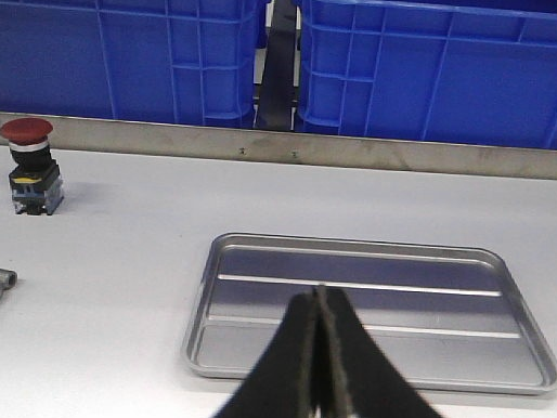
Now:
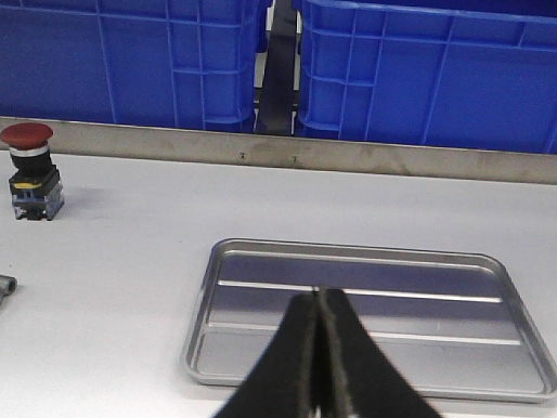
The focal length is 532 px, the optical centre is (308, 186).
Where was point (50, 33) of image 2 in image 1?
[50, 28]
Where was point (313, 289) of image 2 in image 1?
[313, 287]
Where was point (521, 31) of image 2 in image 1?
[521, 27]
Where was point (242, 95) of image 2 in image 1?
[241, 91]
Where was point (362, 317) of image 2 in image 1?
[362, 313]
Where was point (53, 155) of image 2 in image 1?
[53, 150]
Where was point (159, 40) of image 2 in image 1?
[159, 35]
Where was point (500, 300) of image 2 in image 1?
[499, 294]
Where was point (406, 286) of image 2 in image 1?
[406, 280]
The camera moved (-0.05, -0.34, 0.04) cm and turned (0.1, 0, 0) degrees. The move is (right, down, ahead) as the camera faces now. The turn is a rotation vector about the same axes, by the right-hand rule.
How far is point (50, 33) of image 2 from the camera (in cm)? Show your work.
Match in image 1: (50, 28)
Lens distortion: small
With the camera's turn undone = (50, 28) rotated by (-0.1, 0, 0) degrees = (50, 29)
Disparity in y = 29 − 33 = -4 px, too small to triangulate
Depth ≈ 51.4 cm
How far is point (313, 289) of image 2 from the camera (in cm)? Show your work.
Match in image 1: (313, 287)
Lens distortion: small
With the camera's turn undone = (313, 287) rotated by (-0.1, 0, 0) degrees = (313, 288)
Disparity in y = 288 − 289 = -1 px, too small to triangulate
Depth ≈ 40.2 cm
